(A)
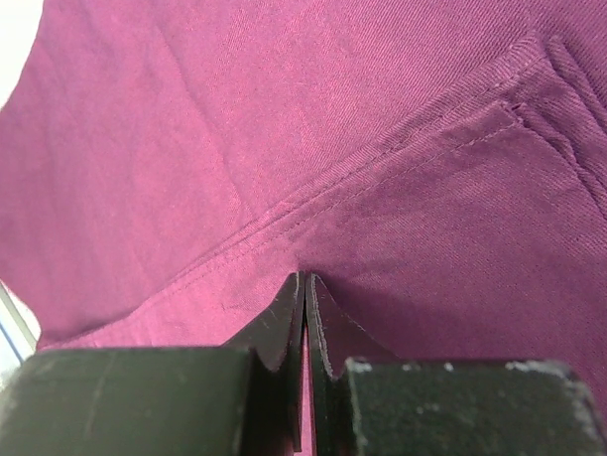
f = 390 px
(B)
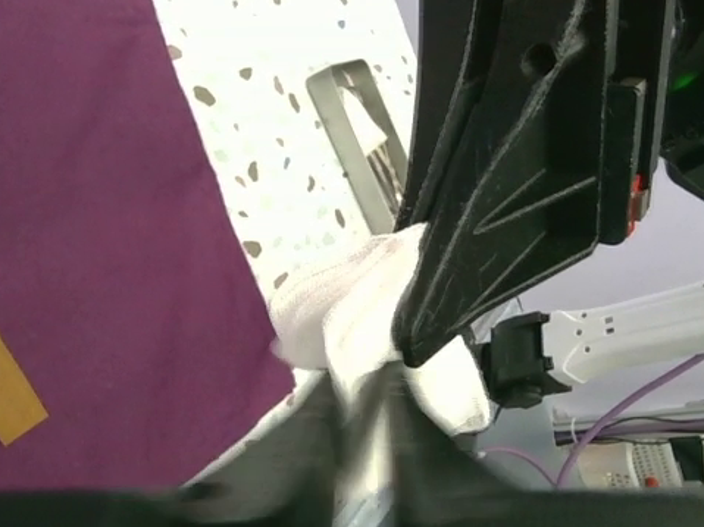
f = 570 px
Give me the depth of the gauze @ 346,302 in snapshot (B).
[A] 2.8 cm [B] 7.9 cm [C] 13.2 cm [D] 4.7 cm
[C] 13.2 cm

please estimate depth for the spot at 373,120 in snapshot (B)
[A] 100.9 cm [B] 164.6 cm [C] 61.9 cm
[C] 61.9 cm

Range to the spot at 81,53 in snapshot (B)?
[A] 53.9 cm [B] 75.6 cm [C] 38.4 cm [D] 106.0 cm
[C] 38.4 cm

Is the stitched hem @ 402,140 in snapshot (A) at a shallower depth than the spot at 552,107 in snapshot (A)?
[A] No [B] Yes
[A] No

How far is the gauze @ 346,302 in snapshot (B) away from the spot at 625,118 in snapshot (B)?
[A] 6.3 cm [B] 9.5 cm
[B] 9.5 cm

